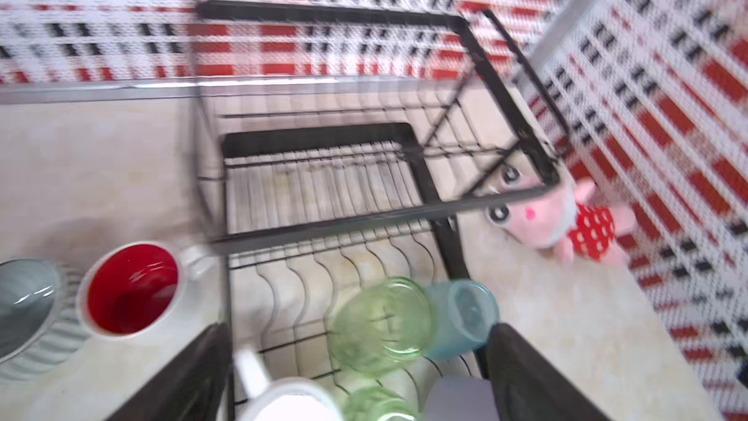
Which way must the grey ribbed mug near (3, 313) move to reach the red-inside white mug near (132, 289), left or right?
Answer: right
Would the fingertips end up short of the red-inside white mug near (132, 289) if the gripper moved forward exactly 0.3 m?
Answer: no
